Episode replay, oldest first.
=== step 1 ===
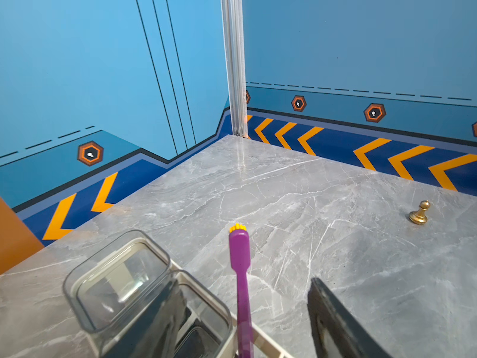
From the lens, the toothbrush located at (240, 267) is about 122 millimetres away.
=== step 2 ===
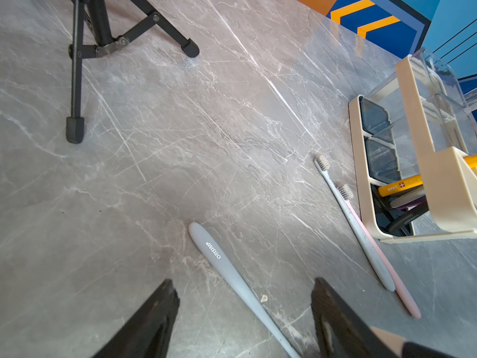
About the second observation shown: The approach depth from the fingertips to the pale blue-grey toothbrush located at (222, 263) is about 74 millimetres.
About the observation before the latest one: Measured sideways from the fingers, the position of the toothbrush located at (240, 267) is 3 millimetres to the left.
